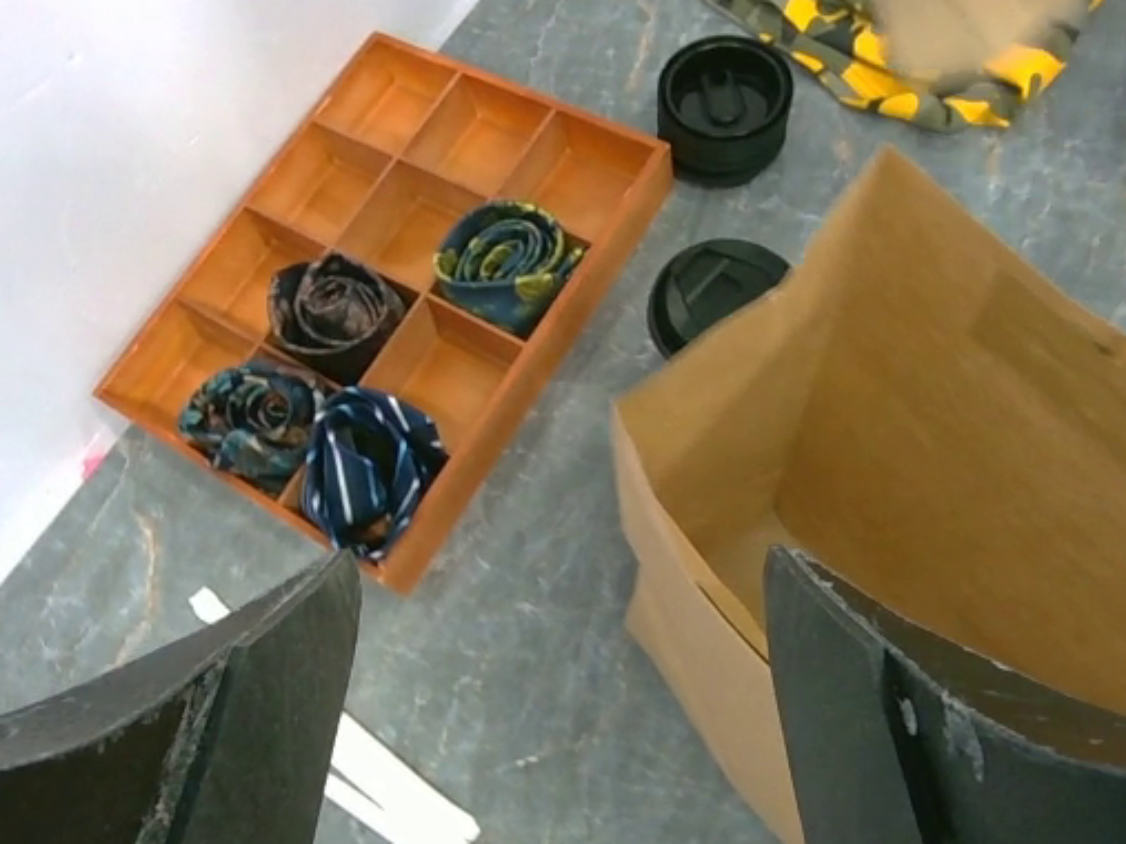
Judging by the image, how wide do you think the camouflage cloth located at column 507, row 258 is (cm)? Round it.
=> 8 cm
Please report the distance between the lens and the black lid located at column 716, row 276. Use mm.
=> 480 mm
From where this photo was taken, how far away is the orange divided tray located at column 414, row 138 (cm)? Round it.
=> 63 cm
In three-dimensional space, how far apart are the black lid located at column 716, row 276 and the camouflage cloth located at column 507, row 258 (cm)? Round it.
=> 16 cm
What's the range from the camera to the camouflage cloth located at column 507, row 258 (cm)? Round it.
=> 57 cm
